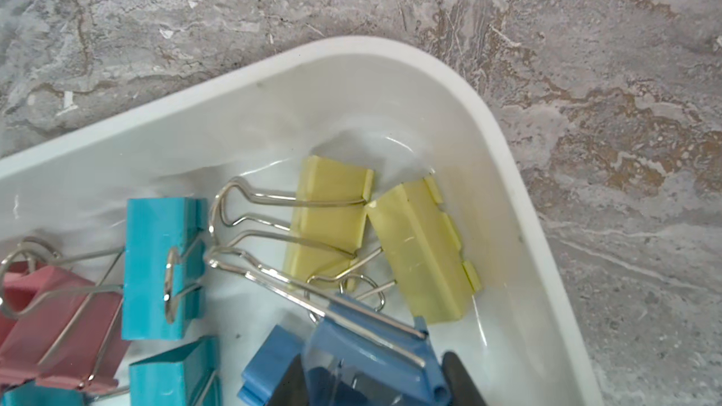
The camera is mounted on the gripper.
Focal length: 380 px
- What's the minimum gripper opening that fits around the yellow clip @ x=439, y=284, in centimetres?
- Around 3.2 centimetres.
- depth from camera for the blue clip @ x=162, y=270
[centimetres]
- Around 14.9 centimetres.
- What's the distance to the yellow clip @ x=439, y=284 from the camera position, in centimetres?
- Around 15.1 centimetres.
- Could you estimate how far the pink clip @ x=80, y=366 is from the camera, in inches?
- Around 5.8 inches.
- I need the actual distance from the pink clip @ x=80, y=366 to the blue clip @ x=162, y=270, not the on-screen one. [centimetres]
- Around 4.7 centimetres.
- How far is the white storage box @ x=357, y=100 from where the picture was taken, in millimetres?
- Around 150 millimetres.
